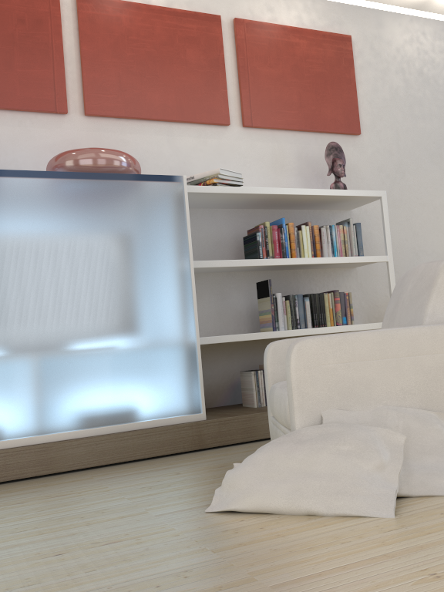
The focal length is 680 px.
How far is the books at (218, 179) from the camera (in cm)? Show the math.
Endpoints: (186, 179), (242, 179)
Real size ≈ 36.8 cm
Size in the image = 242 - 186 = 56 px
Depth = focal length × real size / size in the image = 680 × 36.8 / 56 = 446.9 cm
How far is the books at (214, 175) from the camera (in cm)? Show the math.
Endpoints: (186, 178), (243, 178)
Real size ≈ 37.0 cm
Size in the image = 243 - 186 = 57 px
Depth = focal length × real size / size in the image = 680 × 37.0 / 57 = 441.4 cm
